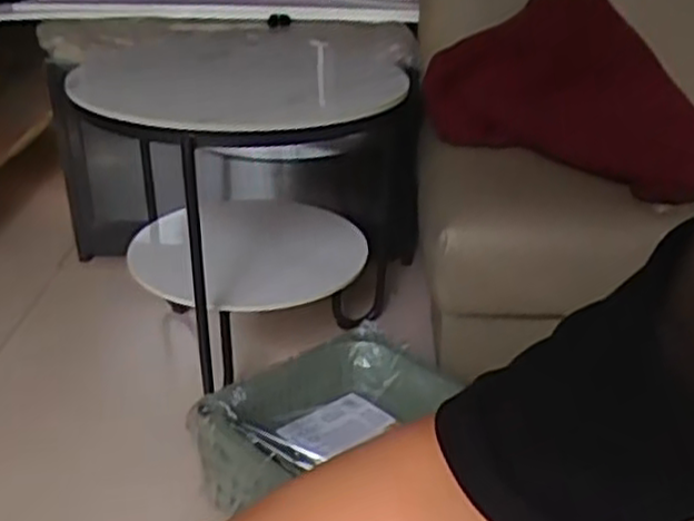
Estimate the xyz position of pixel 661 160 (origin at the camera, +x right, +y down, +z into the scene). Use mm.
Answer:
(557, -176, 1427)

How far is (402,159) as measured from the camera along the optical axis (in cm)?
160.9

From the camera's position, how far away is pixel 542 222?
3.485ft

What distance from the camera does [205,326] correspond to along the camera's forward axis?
1209mm

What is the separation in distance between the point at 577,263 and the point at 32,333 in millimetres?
969

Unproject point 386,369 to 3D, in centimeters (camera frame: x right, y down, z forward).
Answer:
(5.5, 15.1, 112.3)

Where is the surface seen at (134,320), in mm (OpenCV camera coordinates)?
(-403, 113, 1537)

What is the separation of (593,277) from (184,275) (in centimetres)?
80.9

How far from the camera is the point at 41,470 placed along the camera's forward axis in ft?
4.74

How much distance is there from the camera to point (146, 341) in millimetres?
1538

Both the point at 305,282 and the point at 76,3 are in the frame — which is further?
the point at 76,3

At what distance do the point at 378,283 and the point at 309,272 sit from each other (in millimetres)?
268

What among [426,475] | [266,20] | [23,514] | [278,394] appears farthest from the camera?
[266,20]

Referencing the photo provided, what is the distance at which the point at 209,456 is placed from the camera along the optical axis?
1002 mm

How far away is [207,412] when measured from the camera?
98.0cm

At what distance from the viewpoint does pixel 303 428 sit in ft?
3.53

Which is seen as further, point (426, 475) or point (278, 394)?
point (278, 394)

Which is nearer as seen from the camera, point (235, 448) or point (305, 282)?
point (235, 448)

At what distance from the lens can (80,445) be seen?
147.9 cm

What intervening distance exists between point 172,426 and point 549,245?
82.0cm

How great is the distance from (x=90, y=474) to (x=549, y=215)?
3.102 ft

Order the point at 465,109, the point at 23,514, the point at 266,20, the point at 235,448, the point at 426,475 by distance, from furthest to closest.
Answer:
the point at 266,20 → the point at 23,514 → the point at 465,109 → the point at 235,448 → the point at 426,475

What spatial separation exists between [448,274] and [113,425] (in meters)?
0.77
